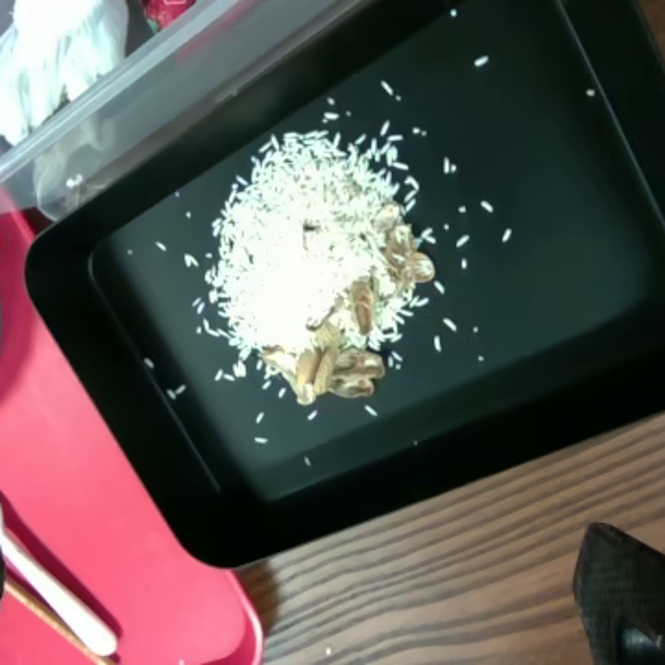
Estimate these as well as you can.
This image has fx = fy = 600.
The lateral shift required before the jaws line up with the red serving tray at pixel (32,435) is 0.153 metres left.
Moving straight along its axis, the tool tip reaches the level of the red serving tray after 0.224 metres.
